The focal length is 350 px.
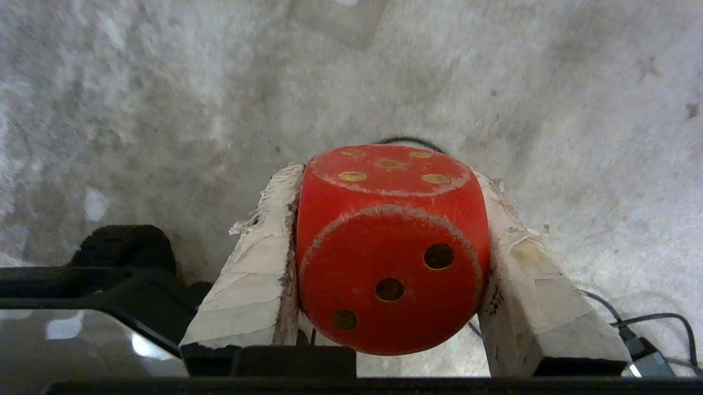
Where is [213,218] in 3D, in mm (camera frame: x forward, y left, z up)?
(521, 204, -27)

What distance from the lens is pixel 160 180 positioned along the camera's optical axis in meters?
0.51

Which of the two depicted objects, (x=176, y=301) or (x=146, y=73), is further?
(x=146, y=73)

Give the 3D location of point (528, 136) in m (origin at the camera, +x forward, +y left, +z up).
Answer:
(0.470, -0.235, 0.085)

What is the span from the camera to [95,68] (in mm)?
479

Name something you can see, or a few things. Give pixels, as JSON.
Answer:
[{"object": "red die", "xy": [391, 247]}]

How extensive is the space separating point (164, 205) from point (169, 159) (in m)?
0.07

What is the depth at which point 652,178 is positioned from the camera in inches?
18.82

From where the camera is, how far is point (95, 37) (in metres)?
0.47

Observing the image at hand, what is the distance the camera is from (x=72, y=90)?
19.20 inches

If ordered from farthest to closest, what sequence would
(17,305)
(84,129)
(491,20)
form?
(84,129) → (491,20) → (17,305)

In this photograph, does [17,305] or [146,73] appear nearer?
[17,305]

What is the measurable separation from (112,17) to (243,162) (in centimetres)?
25.0

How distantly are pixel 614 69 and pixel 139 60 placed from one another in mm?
622

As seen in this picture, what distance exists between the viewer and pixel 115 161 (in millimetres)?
508

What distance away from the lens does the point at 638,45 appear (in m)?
0.44

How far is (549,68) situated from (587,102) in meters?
0.07

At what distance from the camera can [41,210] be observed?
53.2cm
